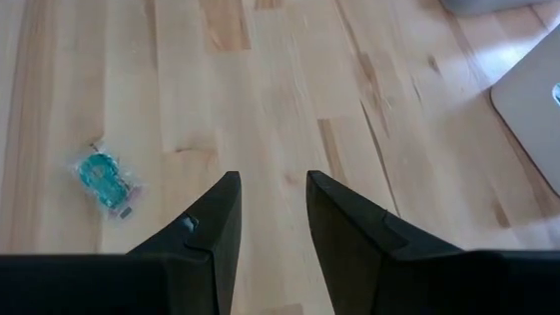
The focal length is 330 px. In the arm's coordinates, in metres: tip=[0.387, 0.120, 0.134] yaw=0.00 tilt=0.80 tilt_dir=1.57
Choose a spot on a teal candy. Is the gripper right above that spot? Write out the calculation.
Teal candy: pixel (100, 176)
Where the gripper would land: (266, 241)
Offset right in the image ≈ -0.122 m
Offset up in the image ≈ 0.044 m
Image right, in the arm's axes = (cos(yaw), sin(yaw)) = (cos(0.00), sin(0.00)) = (1.000, 0.000)
Image up, in the arm's axes = (-sin(yaw), cos(yaw)) = (0.000, 1.000)
Move = offset right × image right + offset up × image up = -0.122 × (1.000, 0.000) + 0.044 × (0.000, 1.000) = (-0.122, 0.044) m
Target = tip + move = (0.387, 0.120) + (-0.122, 0.044) = (0.265, 0.164) m
Distance to move = √((-0.122)² + 0.044²) = 0.130 m
Lined up (within 0.02 m)? 0.130 ≥ 0.02, so no
